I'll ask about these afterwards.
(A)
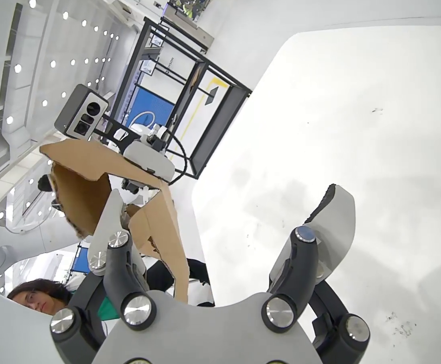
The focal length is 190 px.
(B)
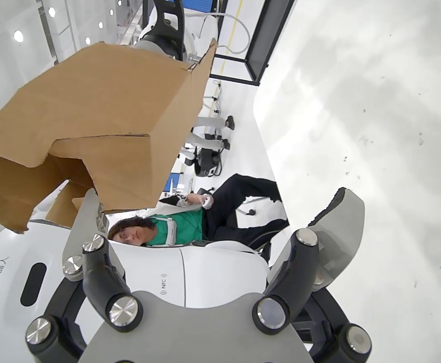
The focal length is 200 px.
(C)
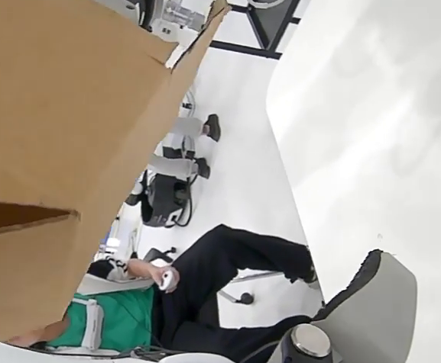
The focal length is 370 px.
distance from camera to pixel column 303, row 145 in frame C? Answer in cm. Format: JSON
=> {"value_cm": 49.9}
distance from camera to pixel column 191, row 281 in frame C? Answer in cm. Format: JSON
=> {"value_cm": 122.6}
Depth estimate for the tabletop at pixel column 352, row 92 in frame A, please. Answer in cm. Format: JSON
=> {"value_cm": 29.8}
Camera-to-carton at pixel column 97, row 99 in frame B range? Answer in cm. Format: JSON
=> {"value_cm": 10.9}
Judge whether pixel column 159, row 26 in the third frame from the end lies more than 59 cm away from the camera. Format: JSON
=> {"value": true}
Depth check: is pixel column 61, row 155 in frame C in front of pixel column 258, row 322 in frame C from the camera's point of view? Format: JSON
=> {"value": true}
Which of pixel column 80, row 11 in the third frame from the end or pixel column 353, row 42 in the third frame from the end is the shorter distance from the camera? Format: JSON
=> {"value": "pixel column 353, row 42 in the third frame from the end"}
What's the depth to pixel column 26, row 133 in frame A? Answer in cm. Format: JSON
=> {"value_cm": 398.2}
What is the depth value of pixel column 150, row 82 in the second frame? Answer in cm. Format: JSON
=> {"value_cm": 12.9}
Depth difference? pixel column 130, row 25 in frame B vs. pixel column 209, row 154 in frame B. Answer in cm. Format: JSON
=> {"value_cm": 181.5}
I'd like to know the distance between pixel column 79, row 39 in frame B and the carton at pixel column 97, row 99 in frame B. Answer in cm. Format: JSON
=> {"value_cm": 556.0}
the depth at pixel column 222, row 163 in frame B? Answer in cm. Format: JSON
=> {"value_cm": 324.1}
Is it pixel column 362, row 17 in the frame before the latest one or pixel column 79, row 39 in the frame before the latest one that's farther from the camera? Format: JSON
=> {"value": "pixel column 79, row 39 in the frame before the latest one"}
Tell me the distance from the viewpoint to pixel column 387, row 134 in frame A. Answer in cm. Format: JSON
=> {"value_cm": 23.7}
